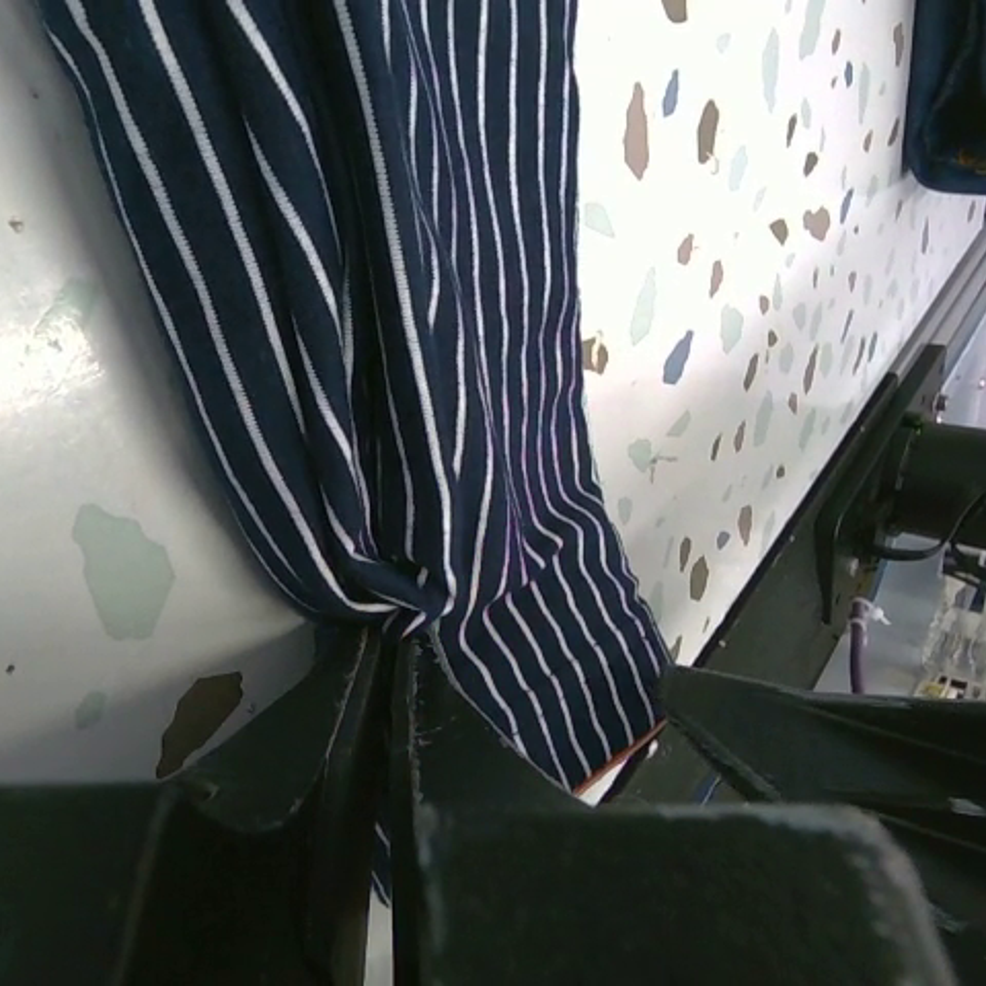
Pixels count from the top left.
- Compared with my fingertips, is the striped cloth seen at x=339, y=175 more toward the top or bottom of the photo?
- The striped cloth seen at x=339, y=175 is closer to the top edge than the fingertips.
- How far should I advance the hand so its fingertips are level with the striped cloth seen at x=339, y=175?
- 2.3 centimeters ahead.
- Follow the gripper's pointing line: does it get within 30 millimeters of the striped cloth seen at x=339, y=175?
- No
